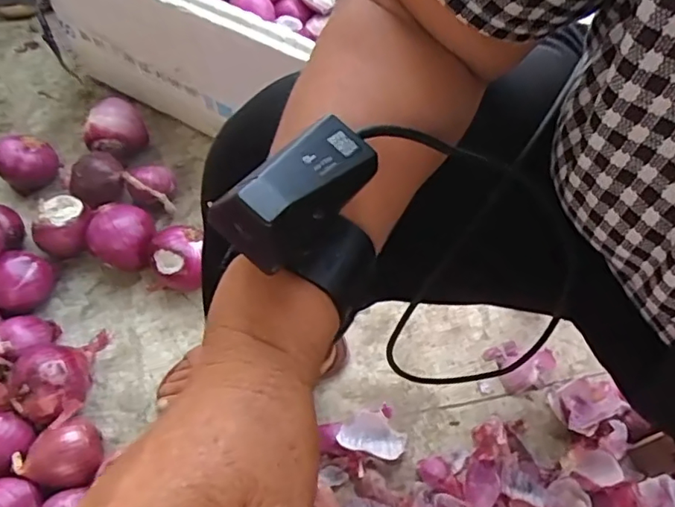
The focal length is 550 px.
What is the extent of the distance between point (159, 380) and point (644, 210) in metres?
0.64

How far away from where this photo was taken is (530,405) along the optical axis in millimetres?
715

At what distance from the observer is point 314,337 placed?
22.4 cm

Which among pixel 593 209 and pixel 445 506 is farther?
pixel 445 506

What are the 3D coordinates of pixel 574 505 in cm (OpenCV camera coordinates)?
(27.4, 29.1, 63.9)

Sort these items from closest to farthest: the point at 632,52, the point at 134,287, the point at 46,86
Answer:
the point at 632,52, the point at 134,287, the point at 46,86

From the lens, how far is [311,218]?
0.21 metres

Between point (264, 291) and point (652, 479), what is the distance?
654mm

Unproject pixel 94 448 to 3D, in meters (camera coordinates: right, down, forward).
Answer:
(-0.282, 0.227, 0.643)

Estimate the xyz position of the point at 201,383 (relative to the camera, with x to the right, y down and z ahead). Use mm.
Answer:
(-52, 49, 209)

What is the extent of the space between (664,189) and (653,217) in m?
0.01

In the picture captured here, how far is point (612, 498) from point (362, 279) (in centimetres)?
56.6

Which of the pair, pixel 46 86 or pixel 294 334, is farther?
pixel 46 86

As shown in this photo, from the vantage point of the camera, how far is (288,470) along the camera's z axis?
191 mm

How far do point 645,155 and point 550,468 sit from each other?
56.3cm

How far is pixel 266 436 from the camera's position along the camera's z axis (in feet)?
0.63

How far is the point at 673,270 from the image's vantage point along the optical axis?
235mm

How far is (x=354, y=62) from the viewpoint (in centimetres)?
27.4

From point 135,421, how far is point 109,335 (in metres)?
0.13

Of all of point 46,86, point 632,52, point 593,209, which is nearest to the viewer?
point 632,52

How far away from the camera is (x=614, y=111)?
225 millimetres

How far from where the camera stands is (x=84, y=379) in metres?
0.69

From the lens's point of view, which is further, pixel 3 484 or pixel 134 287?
pixel 134 287
